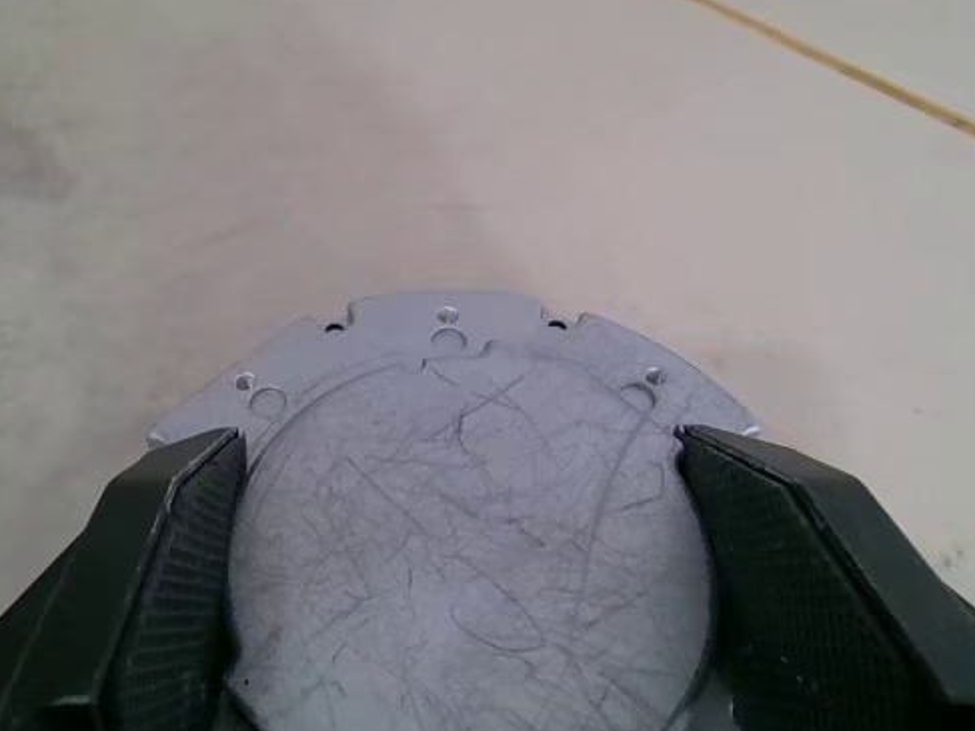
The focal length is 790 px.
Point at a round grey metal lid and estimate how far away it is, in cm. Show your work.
Position in the image: (473, 591)
Edges: (238, 520), (710, 611)
Span in the image = sqrt((710 - 238)^2 + (611 - 520)^2) = 481 px
True span ≈ 5.4 cm
Distance from the camera = focal length * true span / span in the image = 790 * 5.4 / 481 = 8.9 cm
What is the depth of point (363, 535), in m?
0.092
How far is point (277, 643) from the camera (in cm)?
8.3
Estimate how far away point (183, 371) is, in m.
0.160
